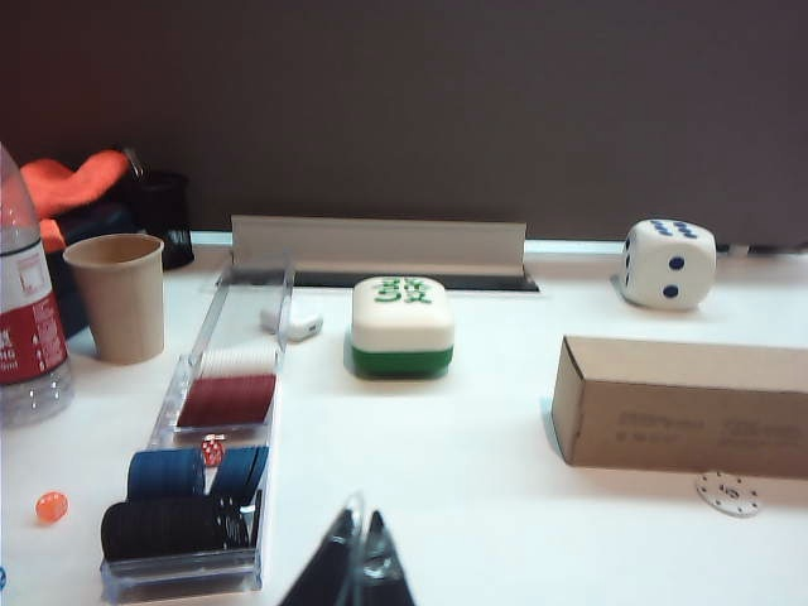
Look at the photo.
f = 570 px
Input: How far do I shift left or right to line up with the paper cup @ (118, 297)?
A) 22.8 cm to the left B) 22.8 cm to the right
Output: A) 22.8 cm to the left
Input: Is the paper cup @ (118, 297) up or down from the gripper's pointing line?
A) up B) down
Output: B) down
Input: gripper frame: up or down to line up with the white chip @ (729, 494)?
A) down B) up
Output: A) down
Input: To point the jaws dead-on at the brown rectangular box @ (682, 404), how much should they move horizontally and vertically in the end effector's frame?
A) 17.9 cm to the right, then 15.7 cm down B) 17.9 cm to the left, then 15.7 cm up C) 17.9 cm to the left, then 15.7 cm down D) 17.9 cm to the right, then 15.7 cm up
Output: A) 17.9 cm to the right, then 15.7 cm down
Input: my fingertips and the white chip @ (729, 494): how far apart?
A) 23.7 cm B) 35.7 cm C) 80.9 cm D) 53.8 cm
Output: B) 35.7 cm
